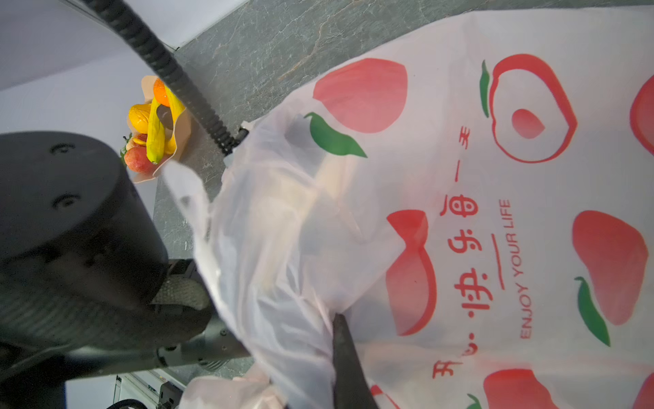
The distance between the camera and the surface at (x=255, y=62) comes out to 17.0in.
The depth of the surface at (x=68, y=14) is 19.3in.
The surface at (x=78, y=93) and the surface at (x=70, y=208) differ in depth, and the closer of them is the surface at (x=70, y=208).
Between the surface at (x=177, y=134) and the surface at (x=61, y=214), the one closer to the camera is the surface at (x=61, y=214).
